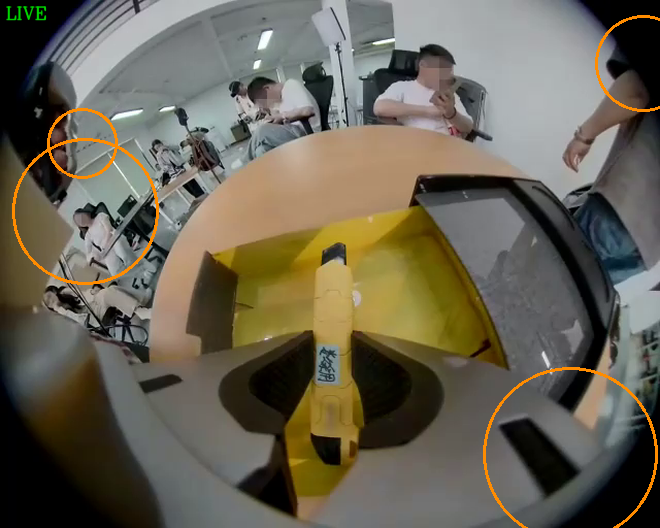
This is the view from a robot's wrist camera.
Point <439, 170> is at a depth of 293 mm.
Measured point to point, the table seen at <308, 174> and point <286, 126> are 1016 mm apart.
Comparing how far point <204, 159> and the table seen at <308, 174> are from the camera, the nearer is the table seen at <308, 174>.
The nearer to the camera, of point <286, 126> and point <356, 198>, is point <356, 198>.
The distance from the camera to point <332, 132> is 468 mm.
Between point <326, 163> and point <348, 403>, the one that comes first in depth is point <348, 403>.
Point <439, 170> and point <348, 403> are 445 mm apart.
